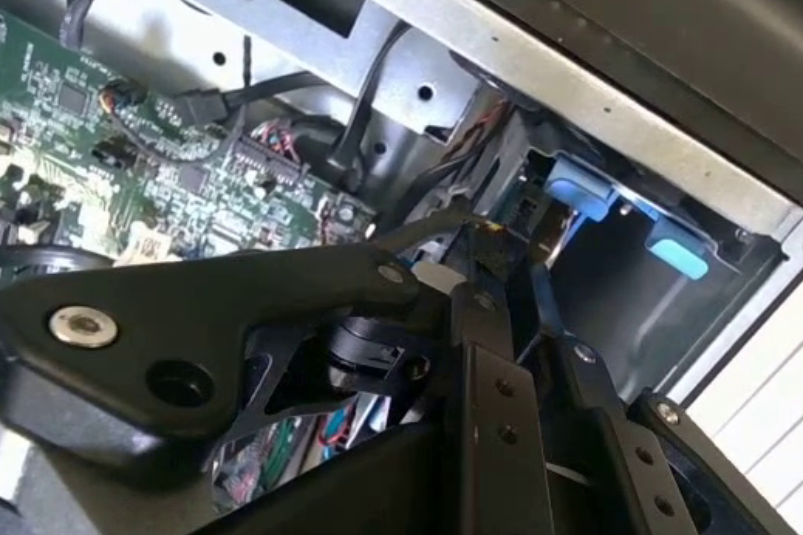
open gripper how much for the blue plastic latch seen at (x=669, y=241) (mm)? 10
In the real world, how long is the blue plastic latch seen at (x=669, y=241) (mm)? 17
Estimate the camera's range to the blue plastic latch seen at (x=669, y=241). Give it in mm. 154
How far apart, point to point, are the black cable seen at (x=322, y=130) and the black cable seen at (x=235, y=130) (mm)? 42
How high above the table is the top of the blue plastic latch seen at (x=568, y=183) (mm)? 156
